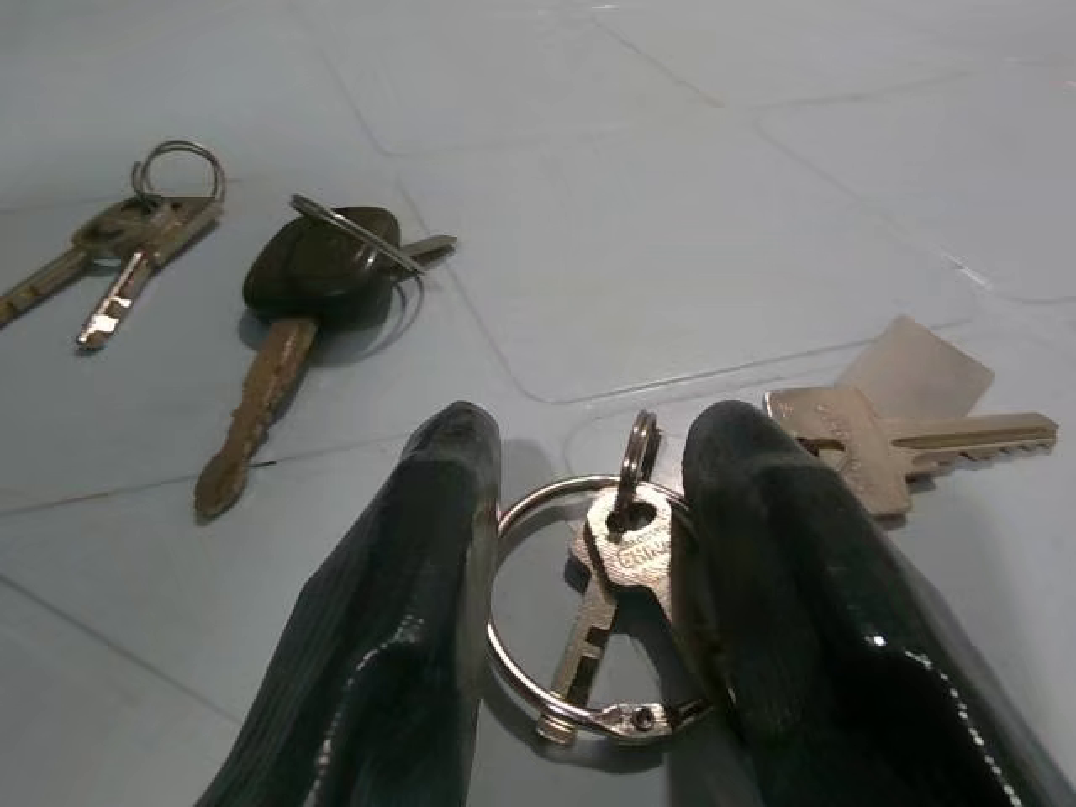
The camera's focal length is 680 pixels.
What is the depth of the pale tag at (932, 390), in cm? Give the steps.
Actual size ≈ 2.1 cm
Edge pixels: (868, 348), (967, 414)
Size in pixels = √((967 - 868)² + (414 - 348)²) = 119 px
Distance from the camera = focal length · actual size / size in pixels = 680 · 2.1 / 119 = 12.0 cm
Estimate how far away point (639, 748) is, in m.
0.087
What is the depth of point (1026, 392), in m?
0.127
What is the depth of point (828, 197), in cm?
17.5
